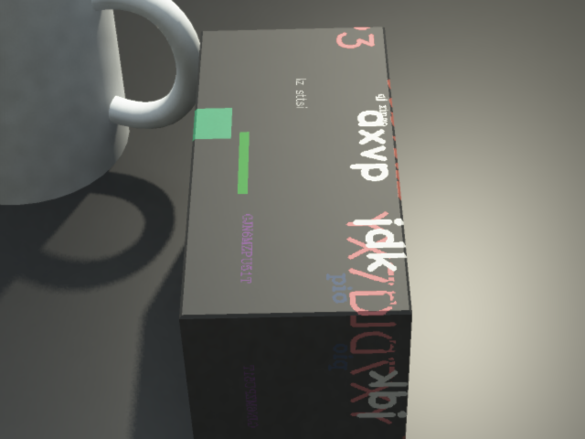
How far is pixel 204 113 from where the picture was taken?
0.410m

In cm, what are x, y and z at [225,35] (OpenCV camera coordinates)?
(-2.2, -6.1, 44.0)

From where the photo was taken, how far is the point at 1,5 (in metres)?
0.432

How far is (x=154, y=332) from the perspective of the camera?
44.2 centimetres

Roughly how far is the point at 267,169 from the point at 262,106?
3.0cm

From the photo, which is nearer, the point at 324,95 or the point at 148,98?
the point at 324,95

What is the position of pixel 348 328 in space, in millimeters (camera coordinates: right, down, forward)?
(15, 29, 352)

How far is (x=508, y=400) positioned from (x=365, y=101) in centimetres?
10.4

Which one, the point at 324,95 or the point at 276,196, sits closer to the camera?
the point at 276,196

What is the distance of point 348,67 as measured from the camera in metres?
0.426

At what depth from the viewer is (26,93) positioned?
0.457 m

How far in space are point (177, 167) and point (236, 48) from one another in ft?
0.266

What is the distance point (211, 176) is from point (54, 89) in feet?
0.324

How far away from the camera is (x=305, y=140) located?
400 millimetres

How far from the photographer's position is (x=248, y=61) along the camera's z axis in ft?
1.407

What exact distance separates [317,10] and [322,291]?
0.247 metres

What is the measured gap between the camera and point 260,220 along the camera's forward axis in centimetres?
37.4

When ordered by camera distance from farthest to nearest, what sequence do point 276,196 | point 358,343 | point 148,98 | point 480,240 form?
point 148,98 > point 480,240 > point 276,196 > point 358,343

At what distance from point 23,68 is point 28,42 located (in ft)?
0.033

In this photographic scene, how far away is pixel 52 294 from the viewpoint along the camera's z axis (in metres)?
0.456

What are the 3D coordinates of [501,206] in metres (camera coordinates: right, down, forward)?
(0.076, -0.005, 0.483)

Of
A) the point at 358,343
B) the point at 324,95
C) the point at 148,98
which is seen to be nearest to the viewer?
the point at 358,343

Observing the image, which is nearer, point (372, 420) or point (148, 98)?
point (372, 420)
